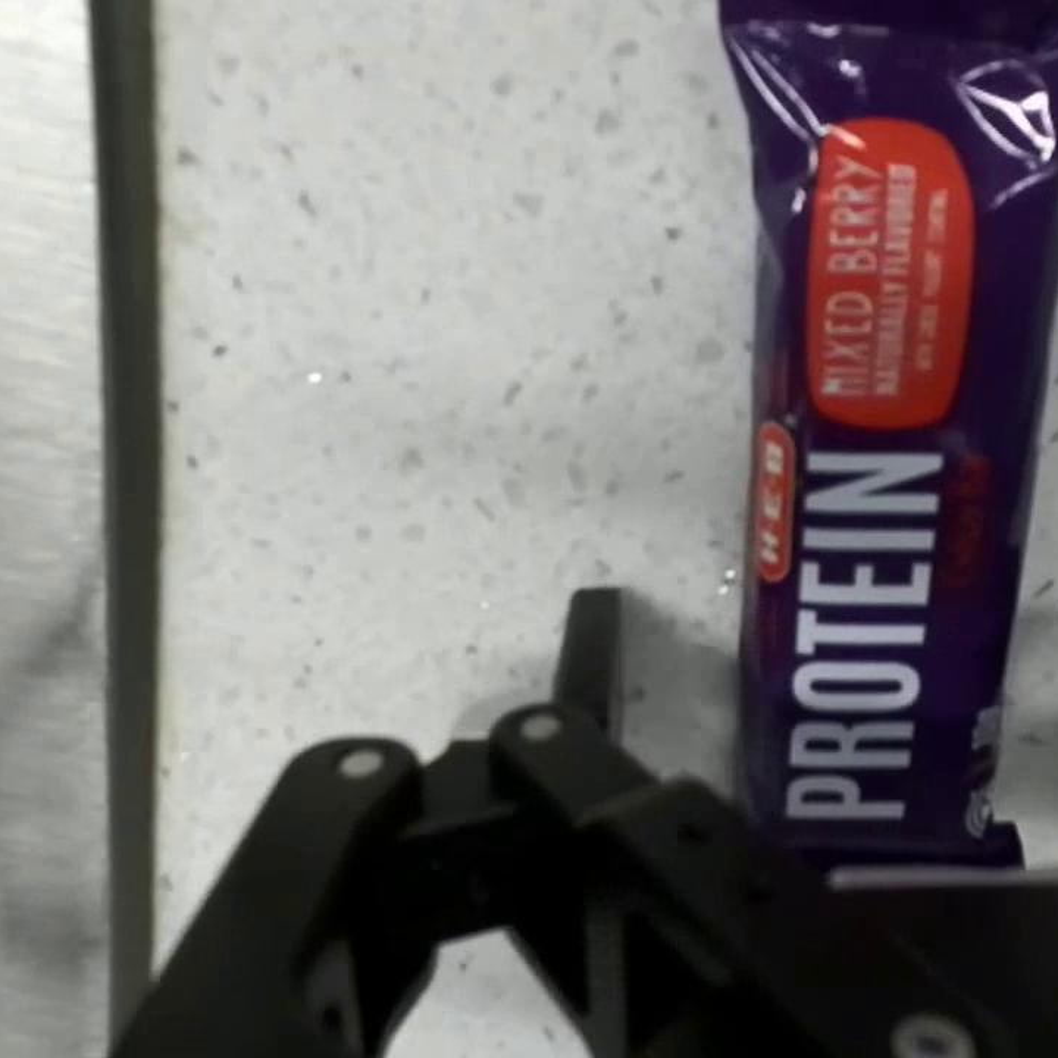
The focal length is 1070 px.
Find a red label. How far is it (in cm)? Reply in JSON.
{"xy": [892, 210], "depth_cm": 12.1}
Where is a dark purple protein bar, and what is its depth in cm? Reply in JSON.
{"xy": [925, 105], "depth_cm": 11.8}
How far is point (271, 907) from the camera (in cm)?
9.1
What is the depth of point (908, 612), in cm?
14.0
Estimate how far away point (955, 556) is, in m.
0.138
